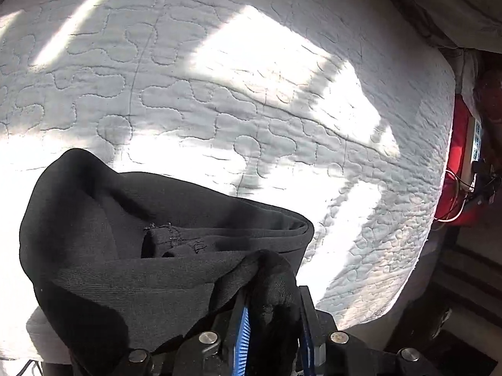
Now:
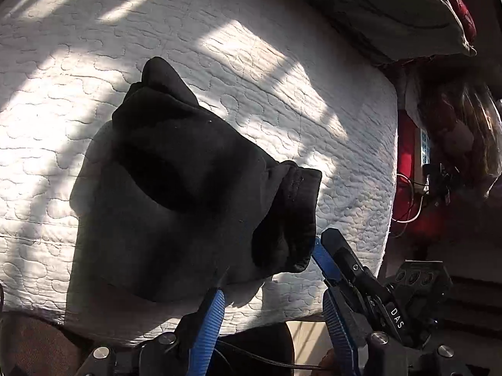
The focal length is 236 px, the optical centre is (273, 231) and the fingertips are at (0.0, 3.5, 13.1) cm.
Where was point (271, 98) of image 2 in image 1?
[308, 125]
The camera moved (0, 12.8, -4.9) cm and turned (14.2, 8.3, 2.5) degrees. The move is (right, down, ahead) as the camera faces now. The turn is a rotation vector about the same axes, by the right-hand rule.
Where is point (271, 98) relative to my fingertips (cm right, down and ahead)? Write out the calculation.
In image 1: (308, 125)
Lens distortion: too large to triangulate
Estimated depth ≈ 27.3 cm
Right of the camera ≈ -0.3 cm
Down from the camera ≈ -17.3 cm
Offset = (right, down, depth) - fingertips = (-0.3, -17.3, 27.3) - (0.0, 3.5, 13.1) = (-0.3, -20.8, 14.2) cm
Is that point where the fingertips would close? no
